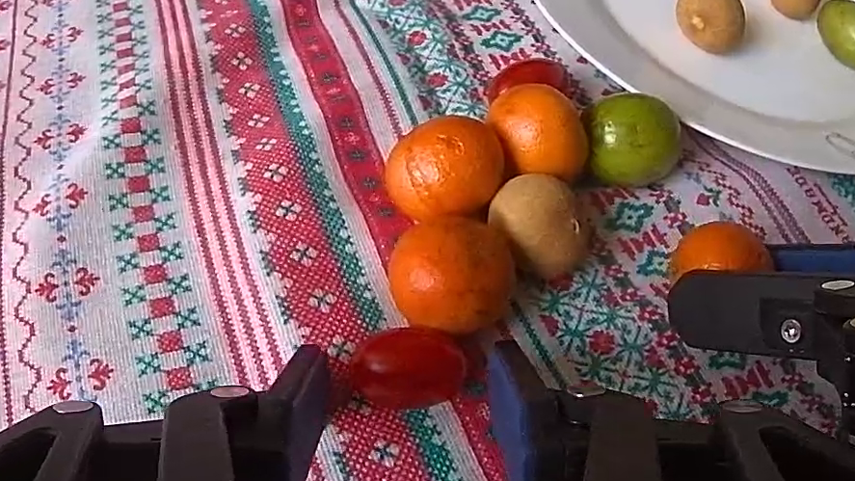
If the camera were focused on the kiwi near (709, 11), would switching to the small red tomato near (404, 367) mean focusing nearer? yes
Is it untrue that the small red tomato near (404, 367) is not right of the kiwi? no
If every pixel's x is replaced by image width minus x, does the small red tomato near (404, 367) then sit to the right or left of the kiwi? right
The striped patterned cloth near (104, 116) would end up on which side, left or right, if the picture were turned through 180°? right
